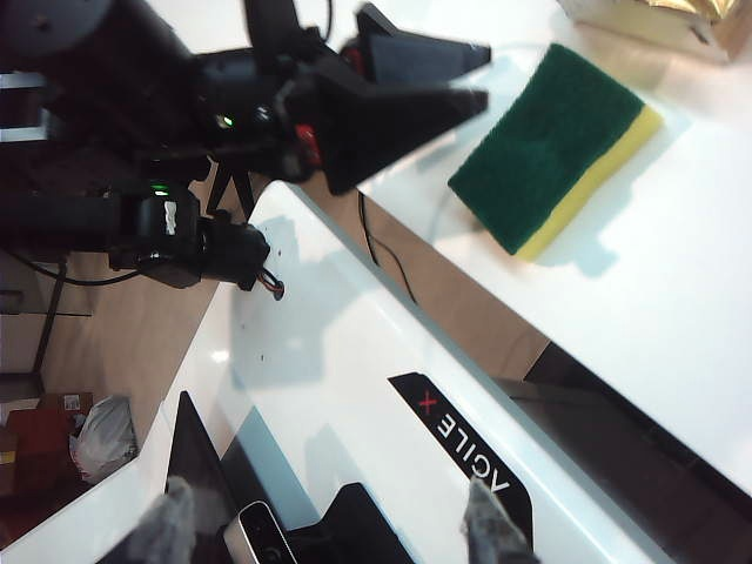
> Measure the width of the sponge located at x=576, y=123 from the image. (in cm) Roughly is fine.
It's about 7 cm across.
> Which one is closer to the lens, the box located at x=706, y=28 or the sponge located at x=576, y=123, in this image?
The box sits closer.
